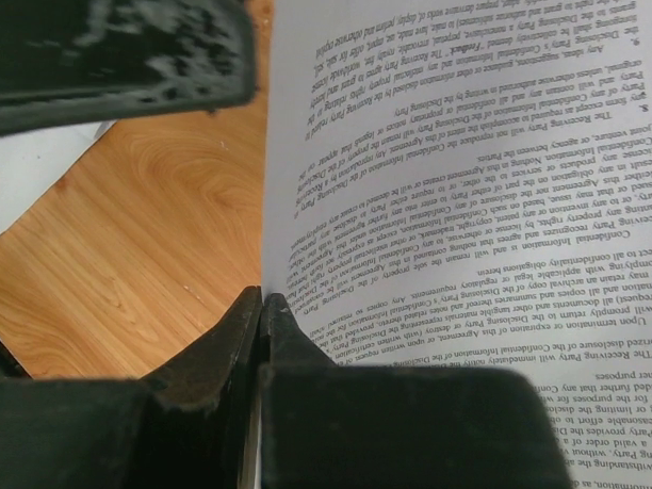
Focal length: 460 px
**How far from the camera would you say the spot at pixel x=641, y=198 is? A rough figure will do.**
Around 0.21 m.

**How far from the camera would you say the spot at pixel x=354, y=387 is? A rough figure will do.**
Around 0.03 m.

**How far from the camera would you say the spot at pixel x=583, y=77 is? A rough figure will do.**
Around 0.21 m.

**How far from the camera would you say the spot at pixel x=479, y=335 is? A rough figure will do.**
Around 0.21 m.

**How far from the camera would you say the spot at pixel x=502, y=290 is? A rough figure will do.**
Around 0.21 m.

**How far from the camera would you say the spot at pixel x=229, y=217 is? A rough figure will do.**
Around 0.26 m.

